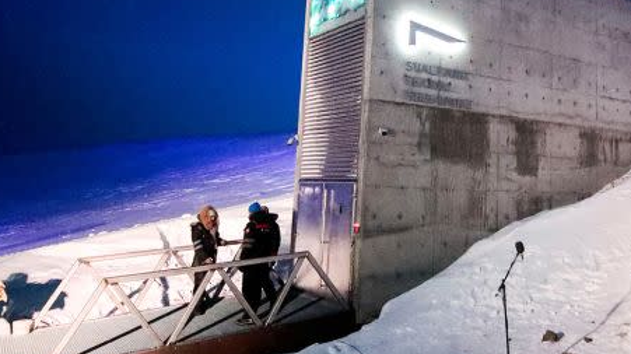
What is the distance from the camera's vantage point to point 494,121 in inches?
416

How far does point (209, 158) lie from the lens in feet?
146

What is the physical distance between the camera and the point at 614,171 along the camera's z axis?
1206cm

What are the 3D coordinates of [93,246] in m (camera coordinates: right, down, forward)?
(-6.57, 1.97, 19.53)

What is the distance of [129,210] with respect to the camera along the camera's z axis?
30.8 metres

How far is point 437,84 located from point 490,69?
4.78 ft

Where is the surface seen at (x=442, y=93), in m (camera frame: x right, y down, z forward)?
(2.53, -1.65, 10.08)

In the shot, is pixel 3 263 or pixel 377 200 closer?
pixel 377 200

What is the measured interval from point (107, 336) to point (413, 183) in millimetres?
5169

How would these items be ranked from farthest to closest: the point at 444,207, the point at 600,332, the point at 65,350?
the point at 444,207
the point at 65,350
the point at 600,332

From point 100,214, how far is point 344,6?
981 inches

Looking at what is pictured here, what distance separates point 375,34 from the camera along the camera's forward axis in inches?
374

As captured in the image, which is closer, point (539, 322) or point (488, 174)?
point (539, 322)

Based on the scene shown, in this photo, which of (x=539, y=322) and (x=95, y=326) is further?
(x=95, y=326)

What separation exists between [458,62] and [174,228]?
12.9m

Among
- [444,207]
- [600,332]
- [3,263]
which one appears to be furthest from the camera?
[3,263]

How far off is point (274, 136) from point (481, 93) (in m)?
40.7

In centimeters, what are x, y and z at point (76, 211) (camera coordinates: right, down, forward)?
(-1292, 158, 3546)

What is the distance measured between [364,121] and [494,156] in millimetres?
3115

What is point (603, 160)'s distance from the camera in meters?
11.9

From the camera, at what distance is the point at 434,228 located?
10162 mm

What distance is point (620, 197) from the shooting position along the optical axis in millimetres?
10296

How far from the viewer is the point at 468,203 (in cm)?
1044
